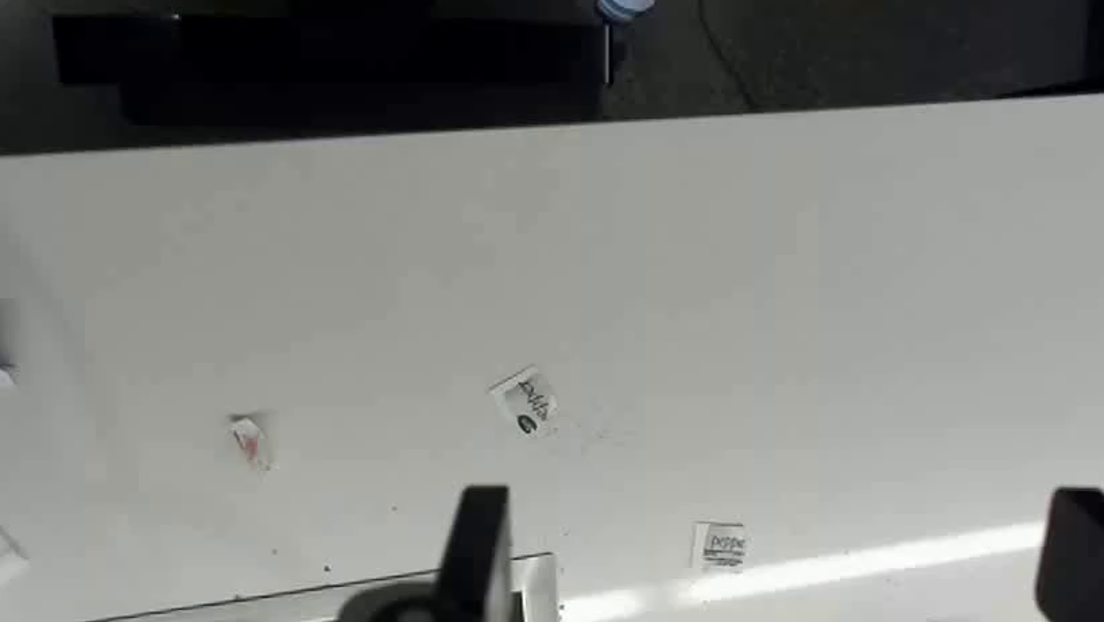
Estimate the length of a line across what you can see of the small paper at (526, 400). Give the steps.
Physical size ≈ 3.2 cm
Opposite edges: (514, 377), (545, 435)
Apparent size = sqrt((545 - 514)^2 + (435 - 377)^2) = 66 px
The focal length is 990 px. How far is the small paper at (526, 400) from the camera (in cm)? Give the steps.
Depth = focal length * physical size / apparent size = 990 * 3.2 / 66 = 48.0 cm
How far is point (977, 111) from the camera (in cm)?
50.1
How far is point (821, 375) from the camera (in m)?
0.511
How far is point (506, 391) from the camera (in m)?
0.473
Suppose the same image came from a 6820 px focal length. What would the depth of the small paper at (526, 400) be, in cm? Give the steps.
Depth = focal length * physical size / apparent size = 6820 * 3.2 / 66 = 330.7 cm
